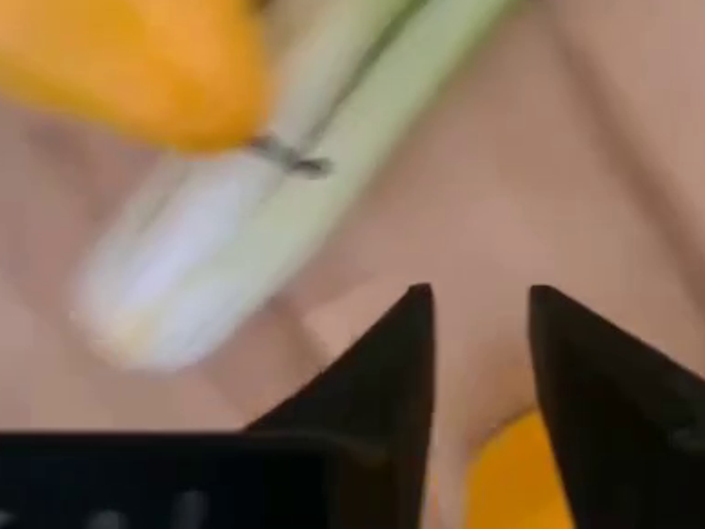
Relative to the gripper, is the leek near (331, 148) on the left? yes
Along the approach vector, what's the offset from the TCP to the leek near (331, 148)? about 110 mm
